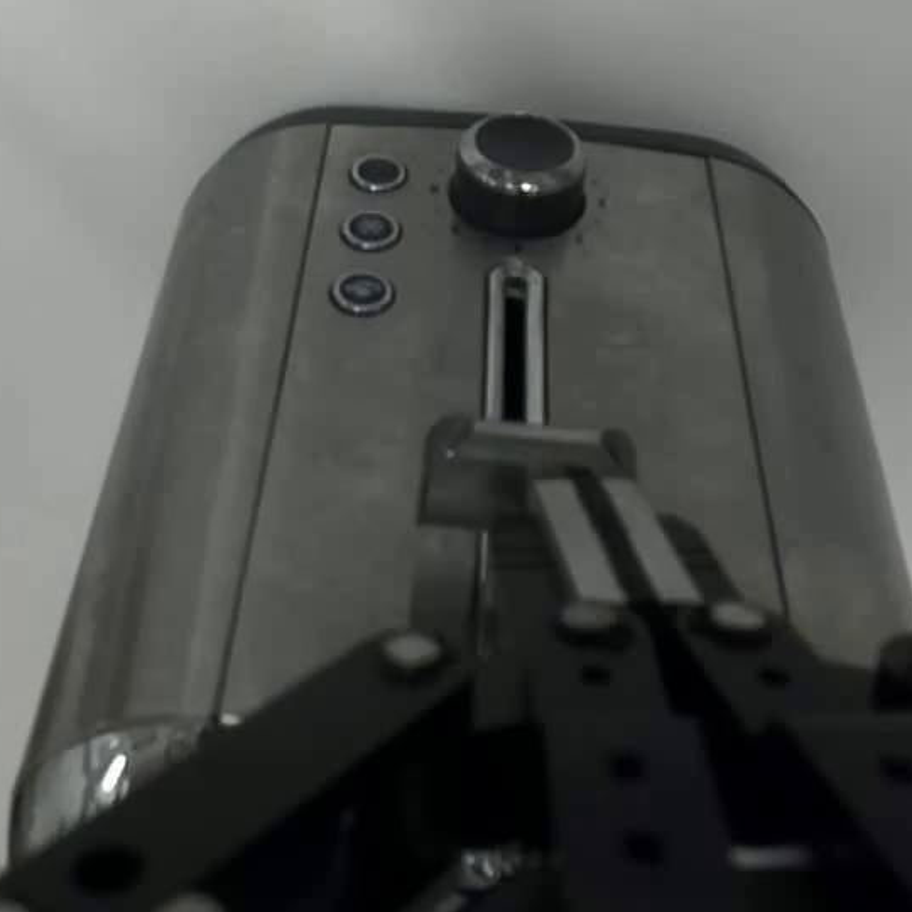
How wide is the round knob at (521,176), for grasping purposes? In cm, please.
2.5 cm.
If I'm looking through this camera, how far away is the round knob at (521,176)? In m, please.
0.234 m.
